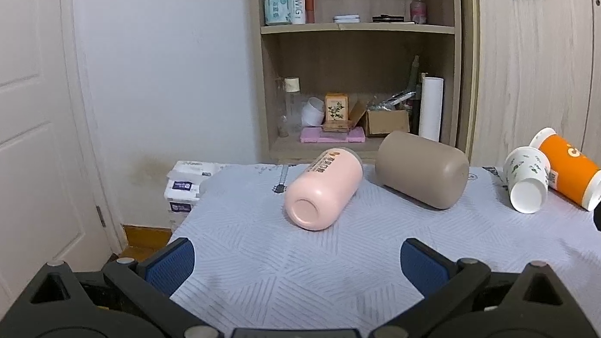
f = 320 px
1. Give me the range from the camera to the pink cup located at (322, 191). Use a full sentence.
The pink cup located at (322, 191) sits 32.0 centimetres from the camera.
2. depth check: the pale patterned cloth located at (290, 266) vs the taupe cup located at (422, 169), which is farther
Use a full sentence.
When the pale patterned cloth located at (290, 266) and the taupe cup located at (422, 169) are compared by camera distance, the farther is the taupe cup.
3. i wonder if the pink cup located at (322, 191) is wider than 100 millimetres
No.
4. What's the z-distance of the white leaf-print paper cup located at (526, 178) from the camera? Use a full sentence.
Relative to the camera, the white leaf-print paper cup located at (526, 178) sits at a depth of 32.1 centimetres.
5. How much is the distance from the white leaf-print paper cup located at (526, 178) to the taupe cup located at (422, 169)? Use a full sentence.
Measured in 3D, the distance from the white leaf-print paper cup located at (526, 178) to the taupe cup located at (422, 169) is 14.0 centimetres.
